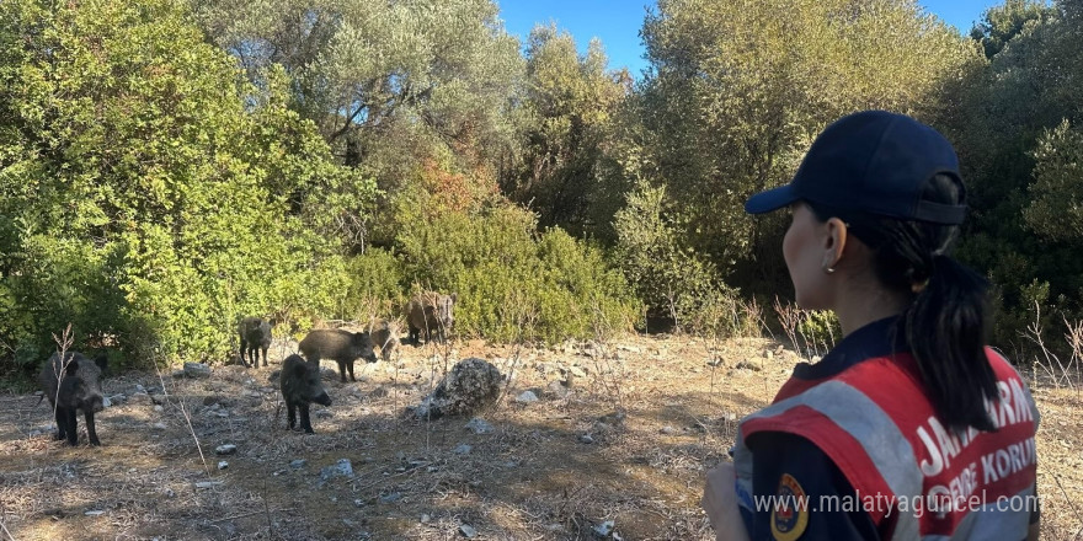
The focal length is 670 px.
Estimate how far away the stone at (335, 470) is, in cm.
459.8
